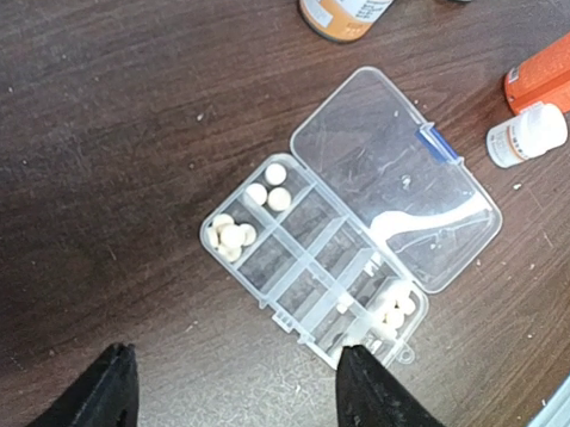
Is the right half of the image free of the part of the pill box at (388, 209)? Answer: no
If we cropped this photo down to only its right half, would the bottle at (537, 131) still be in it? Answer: yes
